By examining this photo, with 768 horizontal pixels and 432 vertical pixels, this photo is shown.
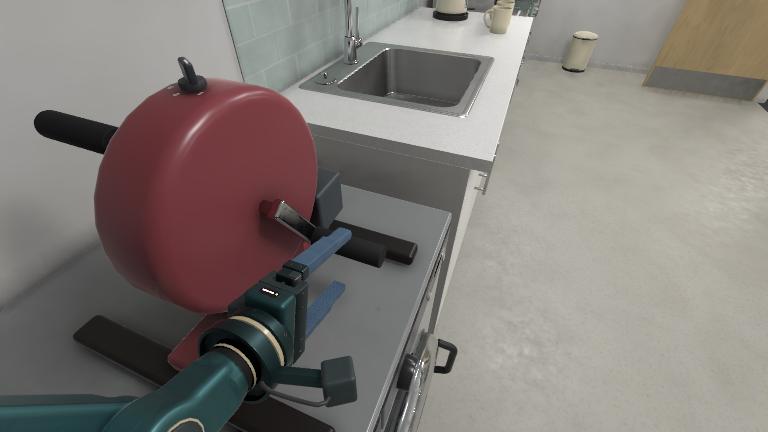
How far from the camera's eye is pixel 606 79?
142.94 inches

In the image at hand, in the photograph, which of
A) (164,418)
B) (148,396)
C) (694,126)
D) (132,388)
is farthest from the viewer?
(694,126)

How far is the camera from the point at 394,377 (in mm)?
451

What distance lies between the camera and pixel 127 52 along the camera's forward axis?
55.9 cm

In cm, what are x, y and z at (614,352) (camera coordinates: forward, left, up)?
(133.1, -92.9, -55.0)

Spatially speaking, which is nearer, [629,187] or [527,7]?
[629,187]

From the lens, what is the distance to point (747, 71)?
10.086 feet

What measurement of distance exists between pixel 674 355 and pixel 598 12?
3.782 metres

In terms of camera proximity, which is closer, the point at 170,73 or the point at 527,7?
the point at 170,73

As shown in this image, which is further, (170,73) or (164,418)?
(170,73)

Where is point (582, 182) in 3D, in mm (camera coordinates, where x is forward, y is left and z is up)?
(2194, -1318, 223)

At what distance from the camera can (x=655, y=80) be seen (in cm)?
338.8

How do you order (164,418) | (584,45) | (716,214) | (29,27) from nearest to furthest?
1. (164,418)
2. (29,27)
3. (716,214)
4. (584,45)

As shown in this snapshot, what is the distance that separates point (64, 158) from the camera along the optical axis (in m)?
0.515

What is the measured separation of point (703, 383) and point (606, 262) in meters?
0.593

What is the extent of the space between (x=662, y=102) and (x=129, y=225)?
4.254 meters

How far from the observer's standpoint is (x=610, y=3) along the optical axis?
352.3 cm

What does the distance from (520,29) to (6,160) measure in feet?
5.818

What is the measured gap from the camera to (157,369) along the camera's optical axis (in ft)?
1.326

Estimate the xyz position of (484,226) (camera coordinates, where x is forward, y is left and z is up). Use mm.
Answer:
(1868, -568, -59)

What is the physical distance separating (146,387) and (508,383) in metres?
1.197

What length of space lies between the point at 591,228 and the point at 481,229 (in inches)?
24.69

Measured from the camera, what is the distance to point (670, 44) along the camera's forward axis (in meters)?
3.175
